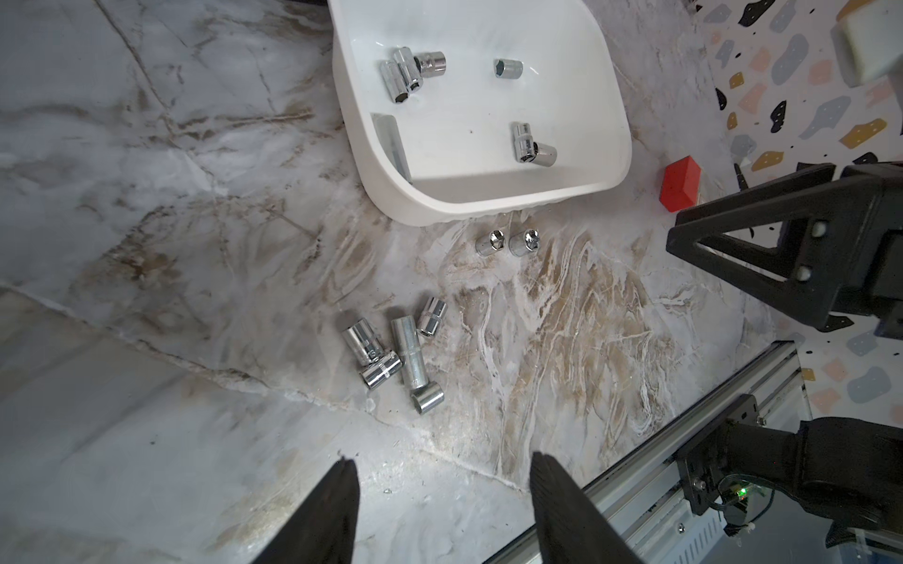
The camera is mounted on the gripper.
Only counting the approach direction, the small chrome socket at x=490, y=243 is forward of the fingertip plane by 18 cm.
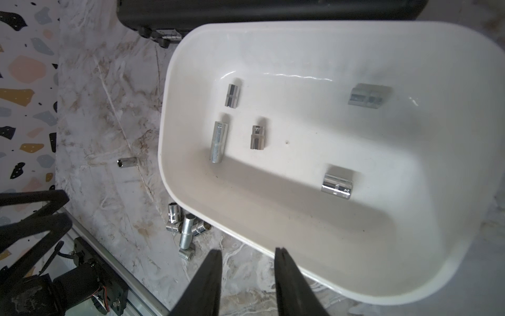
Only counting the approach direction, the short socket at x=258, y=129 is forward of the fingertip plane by 13 cm.
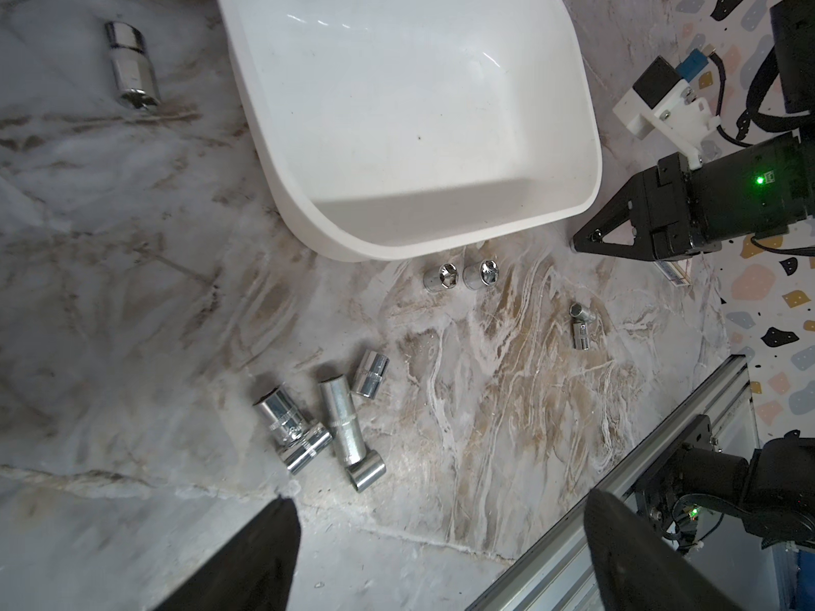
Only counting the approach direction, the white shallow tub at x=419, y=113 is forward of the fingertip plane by 23 cm.
